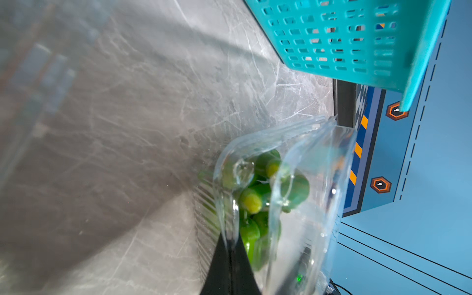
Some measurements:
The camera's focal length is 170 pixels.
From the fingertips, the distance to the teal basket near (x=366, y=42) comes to fourteen centimetres.
